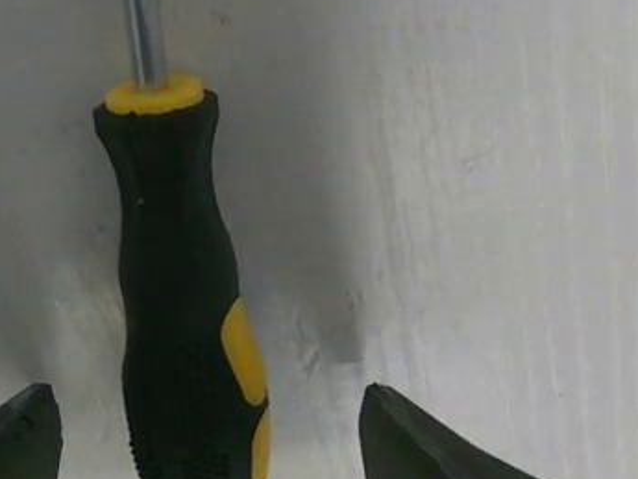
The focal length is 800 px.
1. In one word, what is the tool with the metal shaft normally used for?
Screwing
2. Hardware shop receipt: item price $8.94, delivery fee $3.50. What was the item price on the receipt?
The item price was $8.94.
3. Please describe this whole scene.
A screwdriver with a black and yellow handle lies on a pale grey, scuffed surface, with its metal shaft running out of the top of the view. The dark tips of two open gripper fingers show at the bottom, one on each side of the handle.
4. Would you say the spot at pixel <147, 444> lies more than 25 cm from where the camera is? (yes/no)
No.
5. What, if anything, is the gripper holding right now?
The gripper doesn't appear to be holding anything, as its fingers are open.
